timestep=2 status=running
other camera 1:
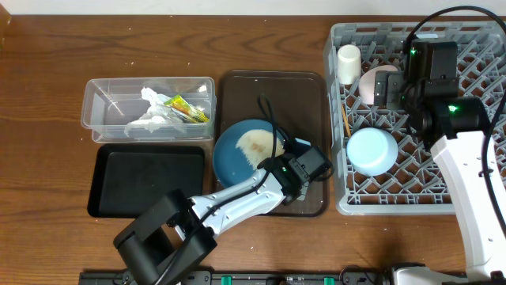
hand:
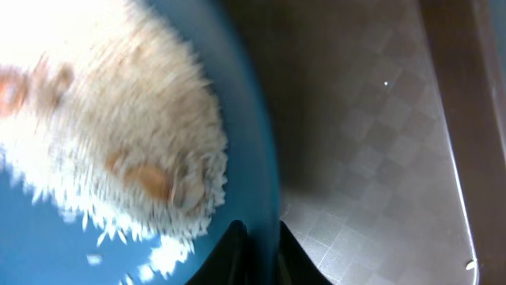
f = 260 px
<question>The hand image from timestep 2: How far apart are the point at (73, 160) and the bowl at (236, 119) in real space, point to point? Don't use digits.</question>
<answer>eight centimetres</answer>
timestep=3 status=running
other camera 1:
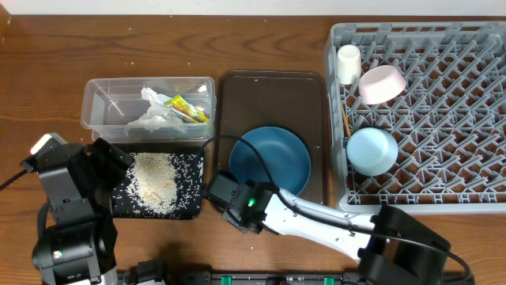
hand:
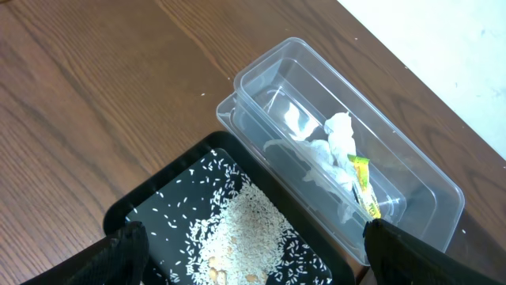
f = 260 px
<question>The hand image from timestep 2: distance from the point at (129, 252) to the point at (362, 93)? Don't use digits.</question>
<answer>fourteen centimetres</answer>
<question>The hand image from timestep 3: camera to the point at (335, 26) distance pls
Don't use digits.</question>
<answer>fifty-five centimetres</answer>
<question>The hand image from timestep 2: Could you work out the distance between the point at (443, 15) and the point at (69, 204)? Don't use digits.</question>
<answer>nineteen centimetres</answer>
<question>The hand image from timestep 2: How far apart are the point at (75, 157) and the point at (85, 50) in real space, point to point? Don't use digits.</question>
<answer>five centimetres</answer>
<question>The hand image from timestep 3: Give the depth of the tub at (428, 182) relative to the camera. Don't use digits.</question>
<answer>thirty-six centimetres</answer>
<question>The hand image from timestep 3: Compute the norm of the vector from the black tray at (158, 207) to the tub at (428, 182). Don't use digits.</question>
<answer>thirty-seven centimetres</answer>
